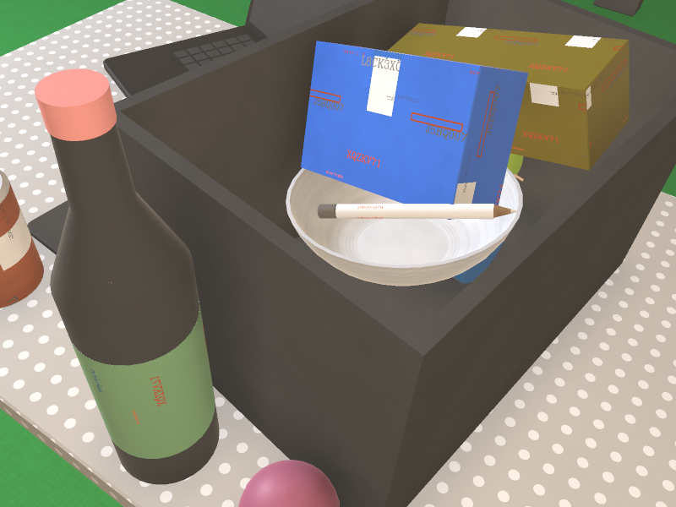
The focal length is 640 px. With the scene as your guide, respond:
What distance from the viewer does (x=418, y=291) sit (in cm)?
59.8

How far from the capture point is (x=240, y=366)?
0.451 m

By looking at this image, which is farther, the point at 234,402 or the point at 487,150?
the point at 234,402

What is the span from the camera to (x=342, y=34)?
1.716ft

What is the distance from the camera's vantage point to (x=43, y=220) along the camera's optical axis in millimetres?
629

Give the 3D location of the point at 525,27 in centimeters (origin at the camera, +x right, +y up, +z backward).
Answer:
(16.9, 20.4, -57.5)

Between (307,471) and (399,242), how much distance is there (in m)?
0.210

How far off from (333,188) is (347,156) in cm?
7.5

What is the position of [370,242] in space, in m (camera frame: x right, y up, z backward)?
(0.028, 0.010, -0.542)

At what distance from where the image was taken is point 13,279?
0.545 meters

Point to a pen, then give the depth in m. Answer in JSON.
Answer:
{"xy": [411, 211], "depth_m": 0.433}

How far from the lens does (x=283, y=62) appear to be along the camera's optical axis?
48.9 cm

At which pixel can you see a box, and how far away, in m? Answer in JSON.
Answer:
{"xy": [411, 124], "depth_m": 0.444}

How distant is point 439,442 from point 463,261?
0.401 feet

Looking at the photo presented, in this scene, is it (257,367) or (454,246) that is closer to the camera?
(257,367)

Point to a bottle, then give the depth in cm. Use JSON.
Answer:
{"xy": [127, 292], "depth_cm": 32.2}

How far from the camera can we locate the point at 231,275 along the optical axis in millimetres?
382

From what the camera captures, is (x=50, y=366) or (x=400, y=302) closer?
(x=50, y=366)

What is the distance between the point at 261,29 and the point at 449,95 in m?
0.554

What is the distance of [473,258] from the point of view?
445 millimetres
